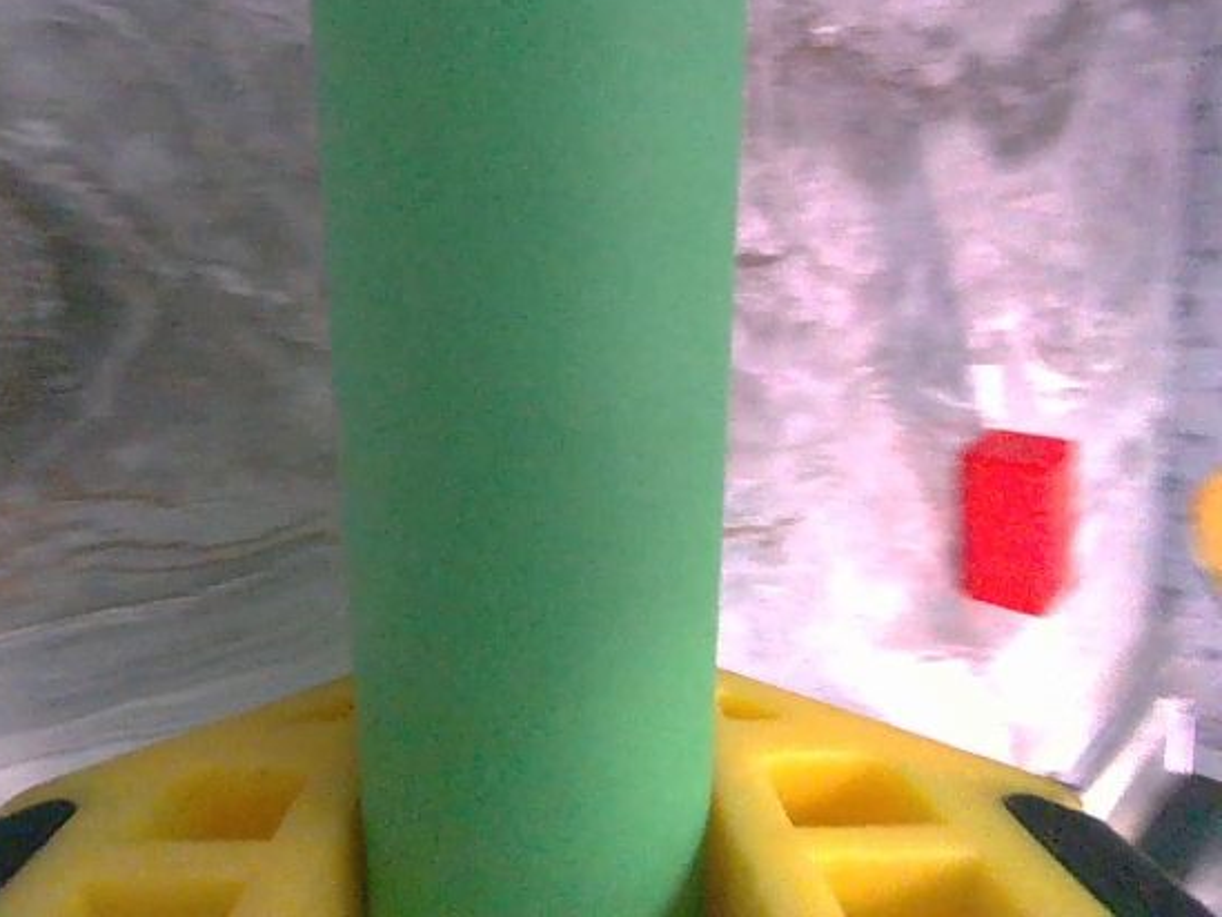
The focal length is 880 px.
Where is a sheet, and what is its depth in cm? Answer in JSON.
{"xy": [535, 359], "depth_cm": 4.5}
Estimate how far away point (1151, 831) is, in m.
0.530
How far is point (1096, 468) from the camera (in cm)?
41.7
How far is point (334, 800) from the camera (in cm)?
6.4
